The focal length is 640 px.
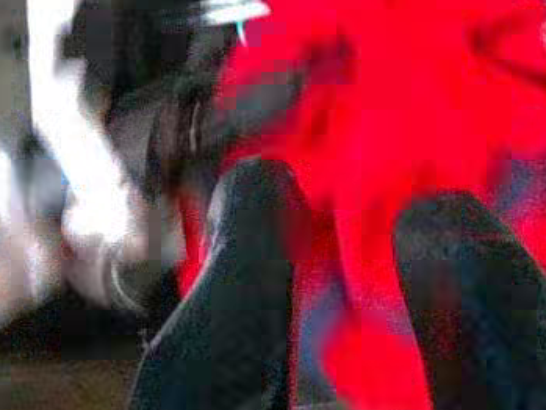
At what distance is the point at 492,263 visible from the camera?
73 mm

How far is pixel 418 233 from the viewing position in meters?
0.087

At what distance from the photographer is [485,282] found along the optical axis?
7.0cm

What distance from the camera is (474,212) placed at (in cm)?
8.8

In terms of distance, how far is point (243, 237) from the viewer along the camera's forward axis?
0.249 feet

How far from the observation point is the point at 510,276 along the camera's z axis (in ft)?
0.232

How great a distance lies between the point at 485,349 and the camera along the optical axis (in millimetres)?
63

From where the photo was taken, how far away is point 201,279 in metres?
0.074

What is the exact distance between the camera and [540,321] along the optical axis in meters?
0.064
